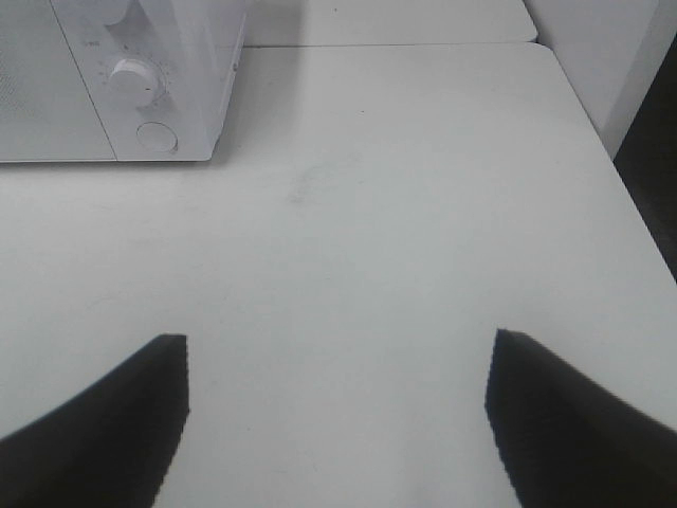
Q1. Looking at the image, how far left or right of the fingertips is the round button at (156, 137)?
A) 6.4 inches to the right B) 6.4 inches to the left
A1. B

Q2. Relative to my gripper, is the microwave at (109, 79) on the left or the right?
A) right B) left
A2. B

Q3. How far is the round button at (156, 137) from where the picture was taken?
A) 33.1 inches B) 19.7 inches C) 11.7 inches D) 55.8 inches
A3. B

Q4. In the gripper's own coordinates, how far up or down is the microwave from its approach axis?
A) 1.3 inches down B) 1.3 inches up
A4. B

Q5. How far ahead of the fingertips is the microwave, measured along the gripper's pointing direction?
A) 14.0 inches B) 8.3 inches
A5. A

